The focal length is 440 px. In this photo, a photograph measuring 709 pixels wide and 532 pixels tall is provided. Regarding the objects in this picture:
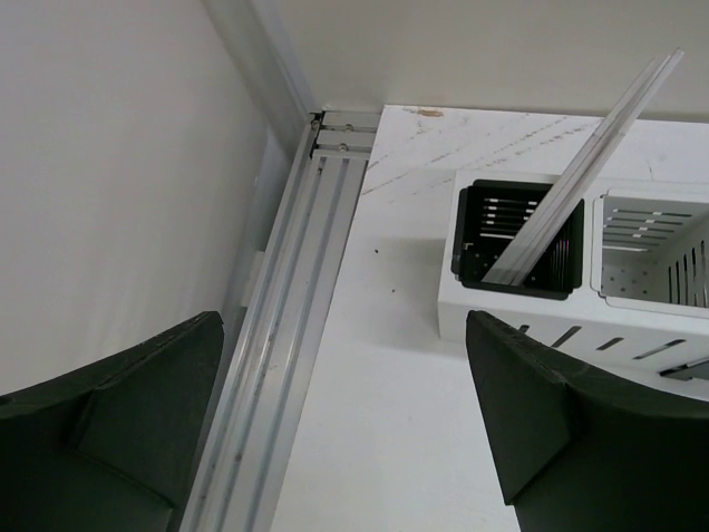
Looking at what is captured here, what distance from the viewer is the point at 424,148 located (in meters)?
0.50

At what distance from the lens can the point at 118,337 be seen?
37.6 cm

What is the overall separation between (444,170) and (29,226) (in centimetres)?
37.8

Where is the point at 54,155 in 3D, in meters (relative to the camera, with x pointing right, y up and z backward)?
(-0.208, 0.076, -0.302)

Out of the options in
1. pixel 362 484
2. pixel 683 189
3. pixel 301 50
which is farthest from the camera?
pixel 301 50

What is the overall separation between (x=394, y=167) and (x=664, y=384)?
13.06 inches

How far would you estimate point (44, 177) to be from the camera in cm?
29.6

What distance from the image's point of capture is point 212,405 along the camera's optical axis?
464mm

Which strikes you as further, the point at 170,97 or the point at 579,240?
the point at 170,97

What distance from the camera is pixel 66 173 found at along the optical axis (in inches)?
12.32

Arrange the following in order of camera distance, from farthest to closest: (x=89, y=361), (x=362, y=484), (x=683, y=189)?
(x=362, y=484) → (x=89, y=361) → (x=683, y=189)

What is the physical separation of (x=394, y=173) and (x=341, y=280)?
0.451 feet

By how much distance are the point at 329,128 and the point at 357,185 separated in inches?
3.96

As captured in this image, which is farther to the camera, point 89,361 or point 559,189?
point 89,361

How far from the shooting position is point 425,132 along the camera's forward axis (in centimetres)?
50.6

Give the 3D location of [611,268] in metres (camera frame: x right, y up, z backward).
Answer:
(0.228, -0.002, -0.382)

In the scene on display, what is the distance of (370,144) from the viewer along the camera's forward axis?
53.1 centimetres

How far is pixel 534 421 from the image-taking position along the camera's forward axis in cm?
8.9

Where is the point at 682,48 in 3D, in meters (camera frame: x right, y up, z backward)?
(0.289, 0.191, -0.381)

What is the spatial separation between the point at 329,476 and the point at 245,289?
0.834 ft

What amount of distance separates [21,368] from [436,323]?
0.33m

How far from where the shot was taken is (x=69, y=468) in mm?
71
